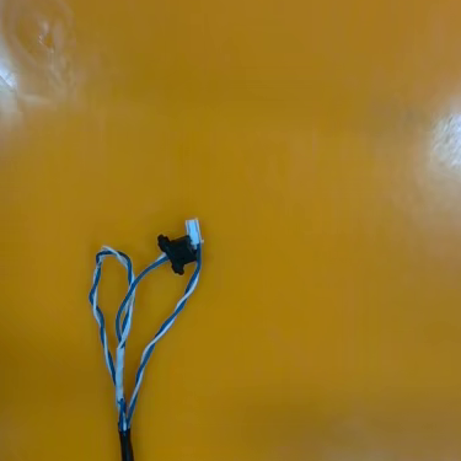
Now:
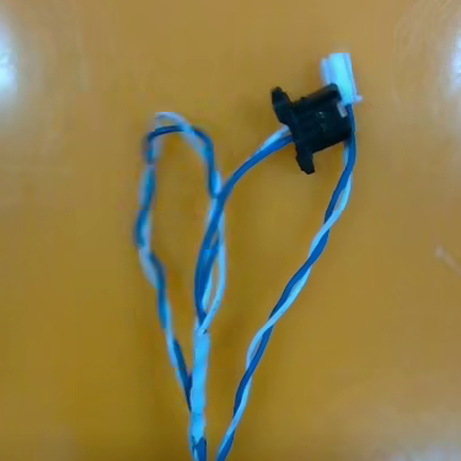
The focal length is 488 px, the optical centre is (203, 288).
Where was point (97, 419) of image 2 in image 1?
[78, 401]
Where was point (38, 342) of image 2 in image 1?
[52, 353]
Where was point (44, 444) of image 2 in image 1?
[44, 412]
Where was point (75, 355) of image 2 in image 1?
[72, 363]
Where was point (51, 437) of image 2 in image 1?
[49, 408]
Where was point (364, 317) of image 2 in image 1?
[234, 364]
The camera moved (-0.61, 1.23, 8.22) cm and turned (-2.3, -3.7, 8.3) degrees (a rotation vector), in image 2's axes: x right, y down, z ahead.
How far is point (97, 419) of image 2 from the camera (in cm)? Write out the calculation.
Match in image 1: (78, 401)
Lens distortion: small
With the camera's turn undone = (78, 401) rotated by (2.3, 3.7, -8.3) degrees = (128, 393)
Disparity in x = 128 - 97 = 31 px
Pixels from centre = 128 - 203 = -75 px
Depth = (focal length * move right - pixels from centre * move ahead) / disparity = (488 * (-0.61) - (-75) * 8.22) / 31 = (-297.68 - (-616.5)) / 31 = 318.82 / 31 = 10.3 cm
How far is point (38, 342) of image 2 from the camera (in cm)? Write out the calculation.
Match in image 1: (52, 353)
Lens distortion: small
With the camera's turn undone = (52, 353) rotated by (2.3, 3.7, -8.3) degrees = (96, 351)
Disparity in x = 96 - 38 = 58 px
Pixels from centre = 96 - 203 = -107 px
Depth = (focal length * move right - pixels from centre * move ahead) / disparity = (488 * (-0.61) - (-107) * 8.22) / 58 = (-297.68 - (-879.54)) / 58 = 581.86 / 58 = 10.0 cm
